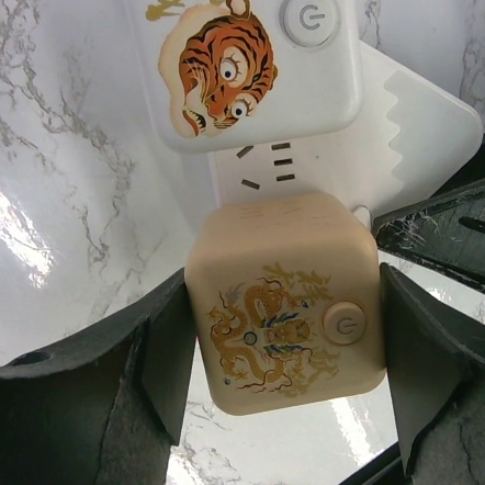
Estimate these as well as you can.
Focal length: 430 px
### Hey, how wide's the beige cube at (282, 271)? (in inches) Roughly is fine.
2in

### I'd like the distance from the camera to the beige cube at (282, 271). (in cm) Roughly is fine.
Maybe 12cm.

